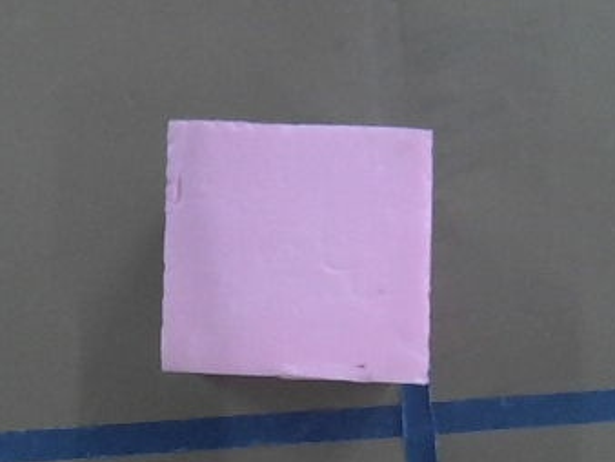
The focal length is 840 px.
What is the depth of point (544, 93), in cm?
25.5
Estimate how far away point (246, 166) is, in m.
0.195
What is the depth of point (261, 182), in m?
0.195
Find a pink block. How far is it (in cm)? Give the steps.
Location: (299, 224)
Edge pixels: (166, 248), (428, 255)
Size in the image = √((428 − 166)² + (255 − 248)²) = 262 px
Actual size ≈ 6.0 cm
Depth = focal length × actual size ÷ size in the image = 840 × 6.0 ÷ 262 = 19.2 cm
